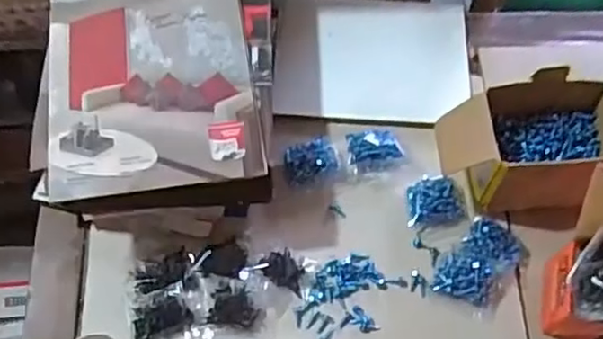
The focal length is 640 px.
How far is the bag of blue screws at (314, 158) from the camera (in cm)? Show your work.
Edge pixels: (283, 169), (336, 153)
True size ≈ 6.4 cm
Size in the image = √((336 − 283)² + (169 − 153)²) = 55 px
Depth = focal length × true size / size in the image = 640 × 6.4 / 55 = 74.5 cm
